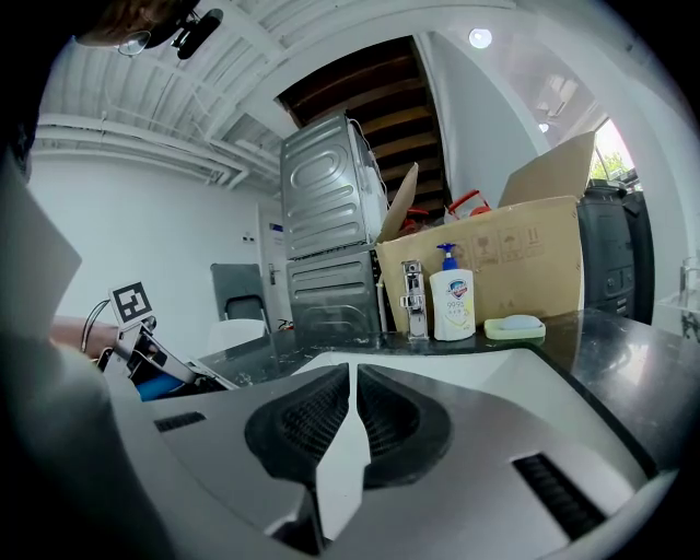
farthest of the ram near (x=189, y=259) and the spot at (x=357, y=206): Ram not found
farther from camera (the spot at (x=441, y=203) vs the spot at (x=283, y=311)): spot at (x=283, y=311)
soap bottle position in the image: (x=453, y=302)
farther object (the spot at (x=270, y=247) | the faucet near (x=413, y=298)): spot at (x=270, y=247)
